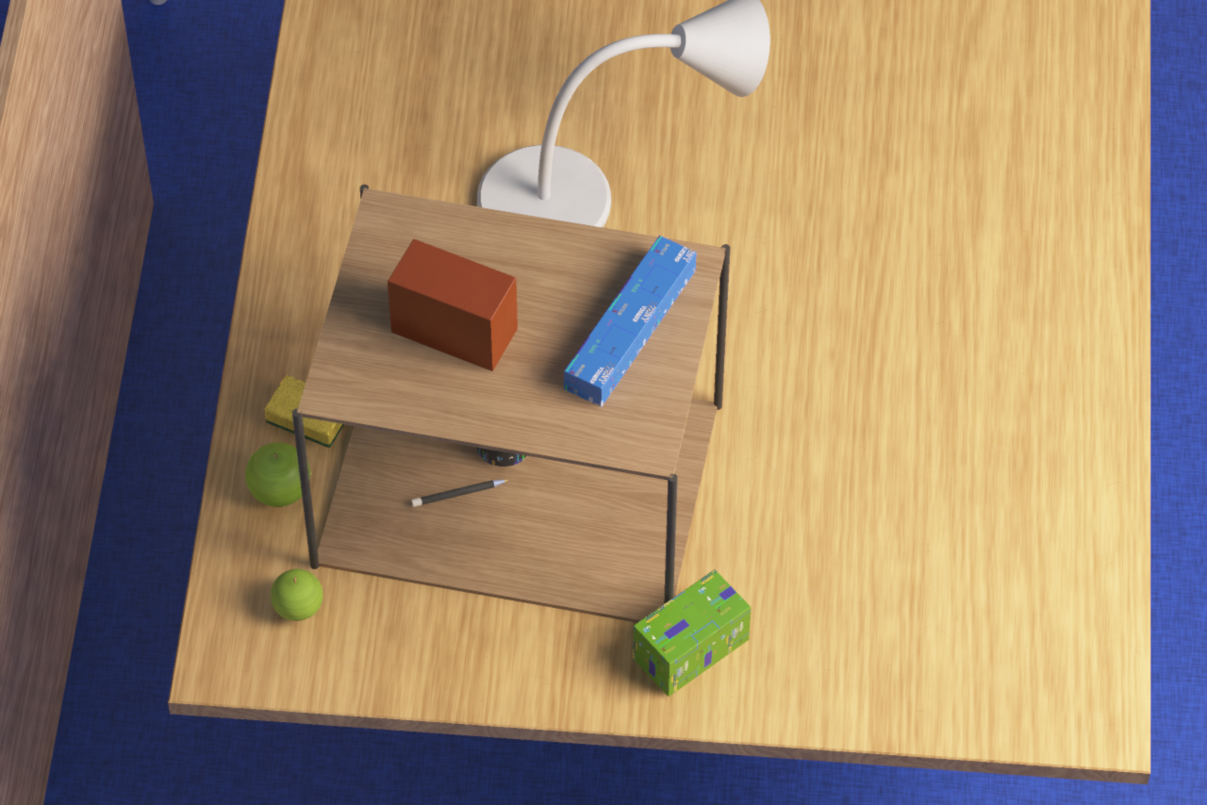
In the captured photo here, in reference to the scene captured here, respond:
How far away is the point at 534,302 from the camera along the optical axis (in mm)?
4199

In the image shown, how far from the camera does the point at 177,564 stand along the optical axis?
5164 millimetres

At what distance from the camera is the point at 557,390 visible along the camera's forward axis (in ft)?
13.560

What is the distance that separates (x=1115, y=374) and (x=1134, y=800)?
709 mm

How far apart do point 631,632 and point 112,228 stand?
1213 millimetres

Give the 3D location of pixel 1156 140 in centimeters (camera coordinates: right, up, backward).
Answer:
(81.8, 38.7, -557.7)

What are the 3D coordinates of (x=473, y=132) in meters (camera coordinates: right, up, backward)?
(-0.163, 0.339, -4.738)

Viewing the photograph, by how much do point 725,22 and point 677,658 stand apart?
78.1 centimetres

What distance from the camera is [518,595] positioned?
14.279 ft

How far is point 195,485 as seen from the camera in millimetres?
5235

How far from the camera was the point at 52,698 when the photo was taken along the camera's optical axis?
4.970 meters

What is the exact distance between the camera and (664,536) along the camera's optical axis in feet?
14.426

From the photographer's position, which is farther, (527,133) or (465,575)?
(527,133)

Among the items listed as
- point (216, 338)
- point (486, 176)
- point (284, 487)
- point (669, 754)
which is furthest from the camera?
point (216, 338)

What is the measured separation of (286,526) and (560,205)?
557 mm

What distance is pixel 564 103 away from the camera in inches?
177.46

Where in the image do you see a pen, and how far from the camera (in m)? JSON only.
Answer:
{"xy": [455, 492], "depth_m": 4.420}
